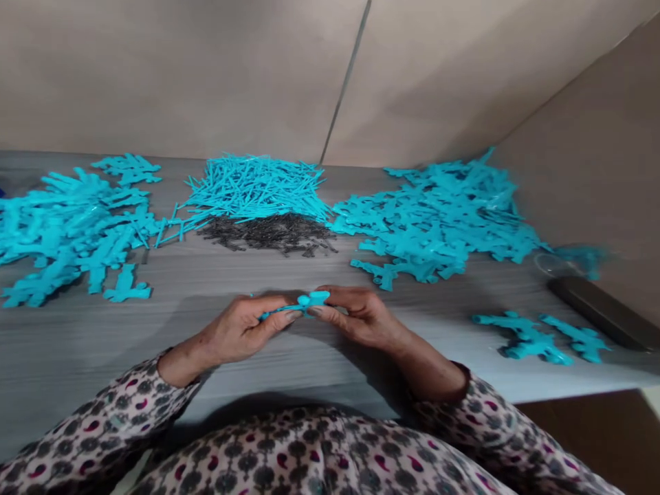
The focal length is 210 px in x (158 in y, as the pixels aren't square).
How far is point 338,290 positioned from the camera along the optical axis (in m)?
0.24

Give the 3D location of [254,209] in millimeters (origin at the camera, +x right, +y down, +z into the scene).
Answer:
(-150, -98, 400)

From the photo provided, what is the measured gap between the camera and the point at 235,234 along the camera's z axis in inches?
14.38

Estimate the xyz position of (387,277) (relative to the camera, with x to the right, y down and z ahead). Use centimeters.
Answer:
(9.0, 6.6, 38.4)

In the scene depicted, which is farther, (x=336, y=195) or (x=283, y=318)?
(x=336, y=195)

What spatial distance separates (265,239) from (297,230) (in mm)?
66

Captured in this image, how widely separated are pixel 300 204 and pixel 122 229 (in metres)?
0.33

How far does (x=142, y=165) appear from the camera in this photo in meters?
0.41

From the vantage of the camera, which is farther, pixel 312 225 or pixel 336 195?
pixel 336 195

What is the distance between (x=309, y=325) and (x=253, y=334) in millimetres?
121

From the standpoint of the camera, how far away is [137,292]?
0.26m

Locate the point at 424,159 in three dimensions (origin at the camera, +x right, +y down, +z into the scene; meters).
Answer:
(0.233, -0.303, 0.619)

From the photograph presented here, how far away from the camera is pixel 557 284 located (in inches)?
18.49

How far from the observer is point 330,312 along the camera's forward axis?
22.8 centimetres

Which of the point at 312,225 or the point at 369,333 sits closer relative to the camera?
the point at 369,333

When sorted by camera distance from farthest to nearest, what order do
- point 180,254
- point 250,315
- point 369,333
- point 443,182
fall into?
point 443,182, point 180,254, point 369,333, point 250,315

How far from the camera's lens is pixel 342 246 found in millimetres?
408

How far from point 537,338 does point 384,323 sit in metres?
0.29

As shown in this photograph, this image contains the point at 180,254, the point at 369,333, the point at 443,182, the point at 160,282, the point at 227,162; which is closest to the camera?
the point at 369,333

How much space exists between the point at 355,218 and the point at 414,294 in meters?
0.20

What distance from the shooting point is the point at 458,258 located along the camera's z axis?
0.44 m

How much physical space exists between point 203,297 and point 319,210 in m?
0.30

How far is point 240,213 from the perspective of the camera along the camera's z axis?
39.2cm
